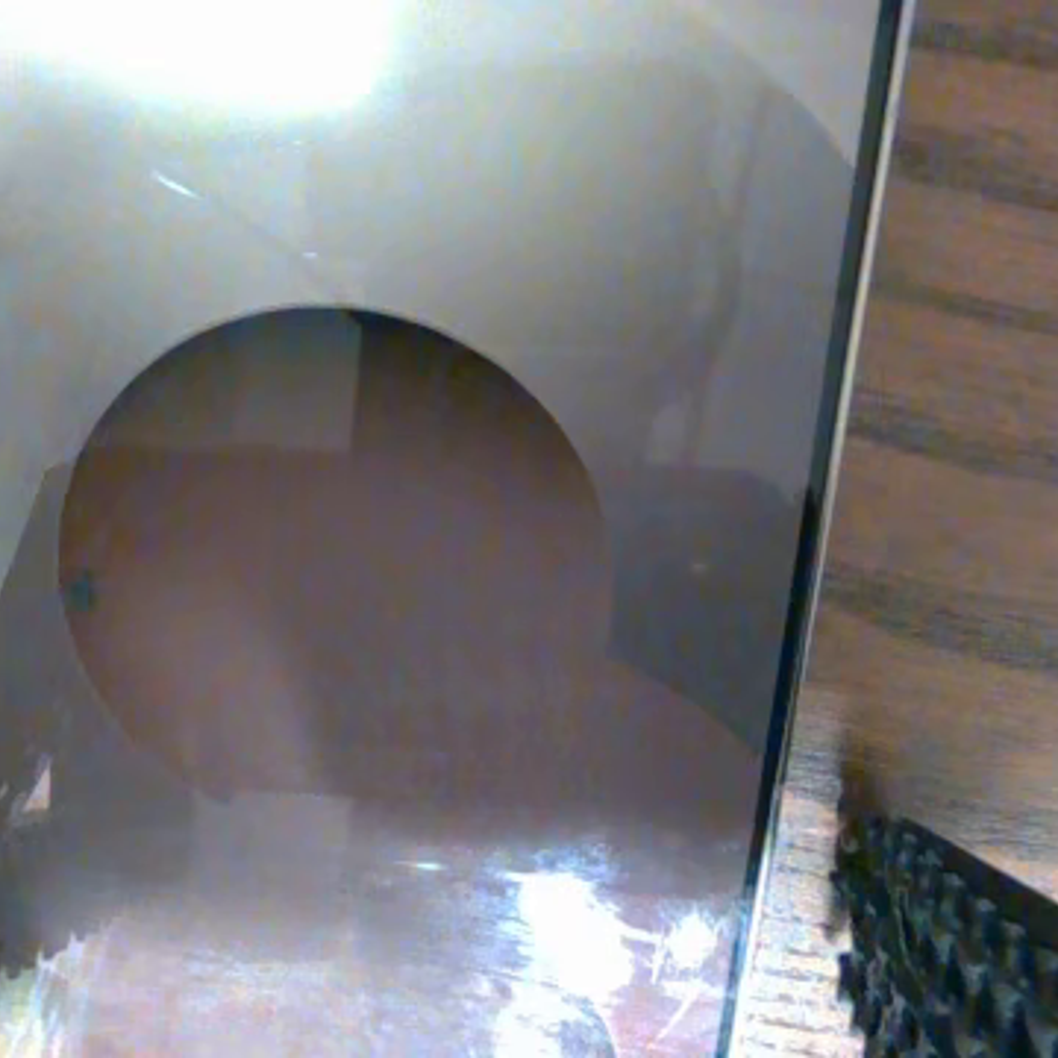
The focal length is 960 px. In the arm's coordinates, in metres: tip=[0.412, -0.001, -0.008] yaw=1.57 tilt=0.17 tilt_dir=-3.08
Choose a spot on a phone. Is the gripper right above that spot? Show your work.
Phone: at (348, 289)
Spot straight below the gripper: (414, 868)
Offset right in the image ≈ -0.005 m
Offset up in the image ≈ 0.056 m
Image right, in the arm's axes = (cos(yaw), sin(yaw)) = (cos(1.57), sin(1.57)) = (0.001, 1.000)
Image up, in the arm's axes = (-sin(yaw), cos(yaw)) = (-1.000, 0.001)
Move = offset right × image right + offset up × image up = -0.005 × (0.001, 1.000) + 0.056 × (-1.000, 0.001) = (-0.056, -0.005) m
Goal = tip + move = (0.412, -0.001) + (-0.056, -0.005) = (0.356, -0.006) m
Distance to move = √((-0.056)² + (-0.005)²) = 0.056 m
Lined up (within 0.02 m)? 0.056 ≥ 0.02, so no
